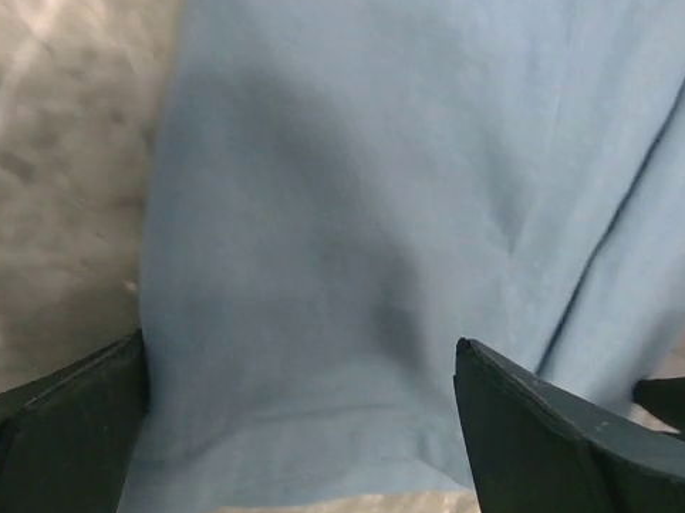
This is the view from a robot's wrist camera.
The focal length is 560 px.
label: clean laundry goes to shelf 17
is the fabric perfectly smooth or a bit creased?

a bit creased

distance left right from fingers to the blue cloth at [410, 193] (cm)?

3 to the right

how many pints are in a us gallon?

8 pints

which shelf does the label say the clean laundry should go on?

it should go on shelf 17.

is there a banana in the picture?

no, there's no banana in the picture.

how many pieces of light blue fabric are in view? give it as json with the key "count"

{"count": 1}

